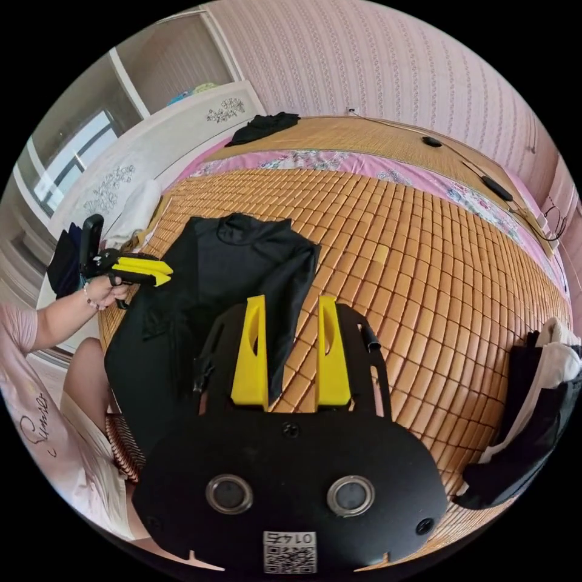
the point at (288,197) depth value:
47.8 cm
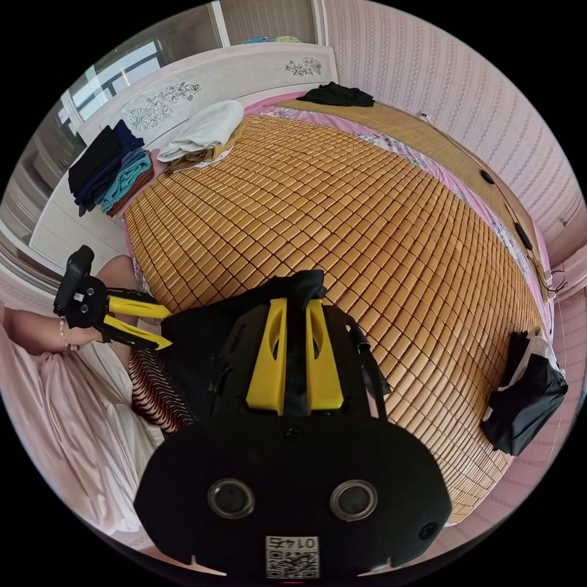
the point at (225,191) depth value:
47.7 cm
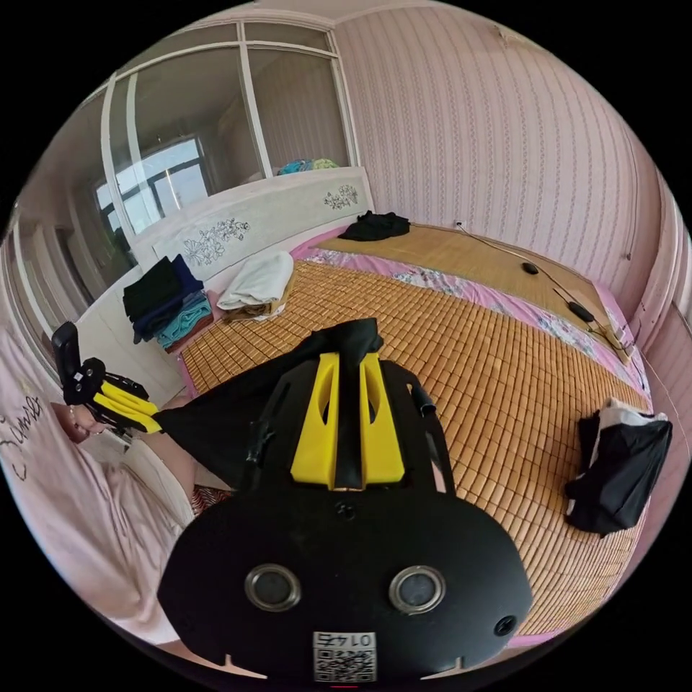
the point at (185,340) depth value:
86.6 cm
